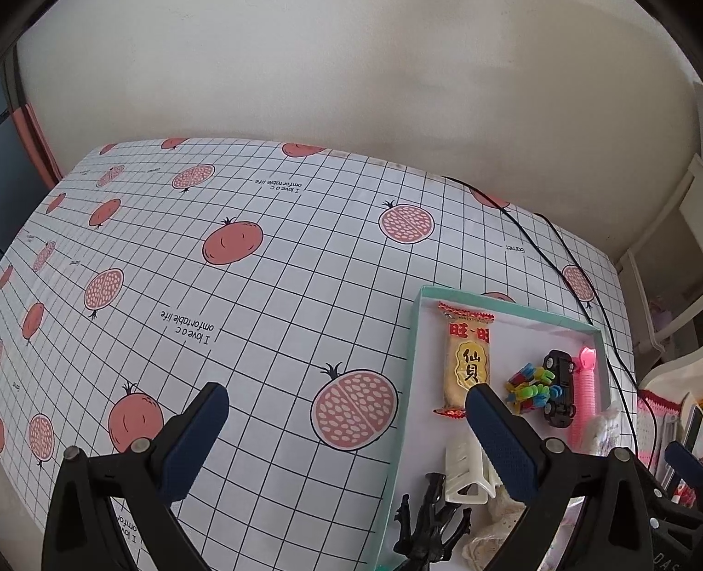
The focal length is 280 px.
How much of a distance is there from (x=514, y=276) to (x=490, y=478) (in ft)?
0.746

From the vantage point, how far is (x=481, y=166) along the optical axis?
1.366 ft

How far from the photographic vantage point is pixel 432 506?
14.5 cm

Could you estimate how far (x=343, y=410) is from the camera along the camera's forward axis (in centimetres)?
20.5

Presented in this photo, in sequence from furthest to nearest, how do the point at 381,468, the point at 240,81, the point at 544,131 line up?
the point at 240,81, the point at 544,131, the point at 381,468

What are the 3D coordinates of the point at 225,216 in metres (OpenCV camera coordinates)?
(-0.154, -0.087, 0.316)

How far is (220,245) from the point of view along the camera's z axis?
0.289 m

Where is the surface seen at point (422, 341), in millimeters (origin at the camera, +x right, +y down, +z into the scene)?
(62, 49, 238)

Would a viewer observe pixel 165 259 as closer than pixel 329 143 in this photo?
Yes

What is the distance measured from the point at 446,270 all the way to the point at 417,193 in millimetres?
128

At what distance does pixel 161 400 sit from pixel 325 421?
0.148 metres

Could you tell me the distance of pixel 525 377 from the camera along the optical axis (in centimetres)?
18.8

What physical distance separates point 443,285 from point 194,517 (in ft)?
1.040

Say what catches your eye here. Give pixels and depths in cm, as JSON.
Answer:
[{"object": "shallow teal tray", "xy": [414, 348], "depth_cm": 21.0}, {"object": "black toy car", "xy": [563, 383], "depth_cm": 19.2}, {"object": "snack packet", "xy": [466, 357], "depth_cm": 20.4}]

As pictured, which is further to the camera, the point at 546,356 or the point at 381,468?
the point at 546,356

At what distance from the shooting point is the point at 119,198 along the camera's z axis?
344 millimetres

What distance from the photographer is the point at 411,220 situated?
32.5 centimetres

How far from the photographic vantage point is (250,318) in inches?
9.60
